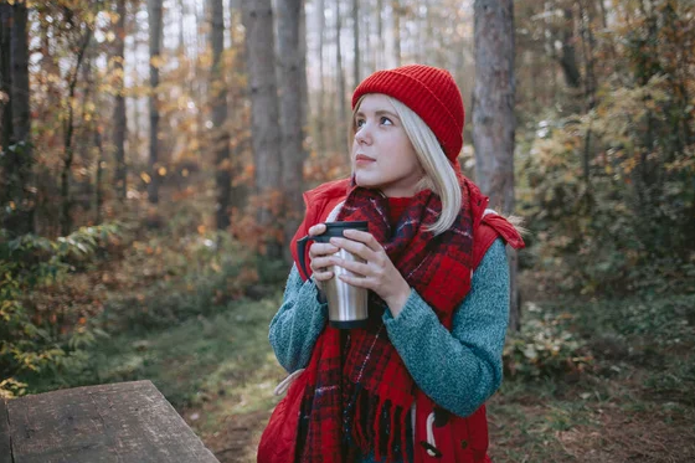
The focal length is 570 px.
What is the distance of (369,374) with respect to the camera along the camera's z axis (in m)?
1.64

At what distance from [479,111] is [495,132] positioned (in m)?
0.23

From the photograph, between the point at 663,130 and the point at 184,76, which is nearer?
the point at 663,130

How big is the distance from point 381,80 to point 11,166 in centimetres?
476

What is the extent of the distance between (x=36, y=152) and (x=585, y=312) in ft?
20.8

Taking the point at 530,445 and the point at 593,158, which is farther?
the point at 593,158

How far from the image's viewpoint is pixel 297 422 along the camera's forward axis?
5.79 feet

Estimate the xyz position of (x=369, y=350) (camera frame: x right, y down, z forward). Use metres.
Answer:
(0.06, 0.35, 1.67)

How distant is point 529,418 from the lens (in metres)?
4.13

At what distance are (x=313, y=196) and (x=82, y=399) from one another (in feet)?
3.86

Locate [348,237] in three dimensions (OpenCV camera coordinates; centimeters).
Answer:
(0, 2, 155)

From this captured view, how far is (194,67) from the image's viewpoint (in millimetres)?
15547

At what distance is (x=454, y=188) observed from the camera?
175cm

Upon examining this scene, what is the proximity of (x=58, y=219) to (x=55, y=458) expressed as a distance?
6270 millimetres

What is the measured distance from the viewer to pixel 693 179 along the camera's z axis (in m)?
6.09

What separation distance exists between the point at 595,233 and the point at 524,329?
284 centimetres

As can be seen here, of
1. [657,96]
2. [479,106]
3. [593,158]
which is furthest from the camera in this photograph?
[593,158]

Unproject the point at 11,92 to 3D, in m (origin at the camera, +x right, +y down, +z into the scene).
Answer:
(-3.33, -1.38, 5.68)

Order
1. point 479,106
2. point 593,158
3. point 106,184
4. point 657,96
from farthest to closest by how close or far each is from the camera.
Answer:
point 106,184, point 593,158, point 657,96, point 479,106

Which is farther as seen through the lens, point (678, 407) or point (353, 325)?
point (678, 407)

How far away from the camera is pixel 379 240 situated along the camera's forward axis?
169 centimetres

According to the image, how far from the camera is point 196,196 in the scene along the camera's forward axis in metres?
16.7

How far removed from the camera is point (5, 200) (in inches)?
185
